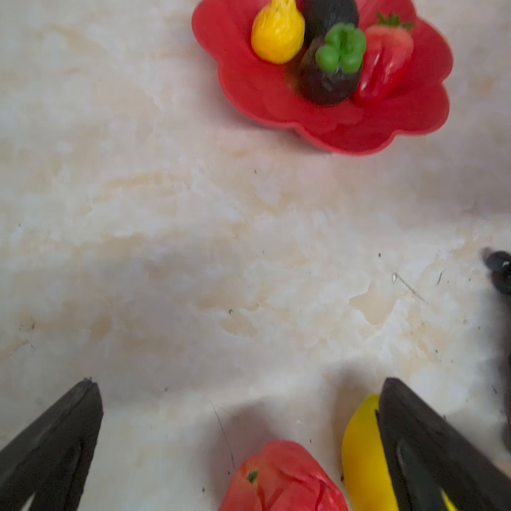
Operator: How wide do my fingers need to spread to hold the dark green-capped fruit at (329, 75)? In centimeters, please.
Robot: 5.3 centimeters.
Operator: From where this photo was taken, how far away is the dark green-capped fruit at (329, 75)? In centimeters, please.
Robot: 28.0 centimeters.
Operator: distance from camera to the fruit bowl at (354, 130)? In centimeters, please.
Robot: 30.2 centimeters.
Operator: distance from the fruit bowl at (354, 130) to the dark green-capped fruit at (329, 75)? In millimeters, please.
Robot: 56 millimeters.
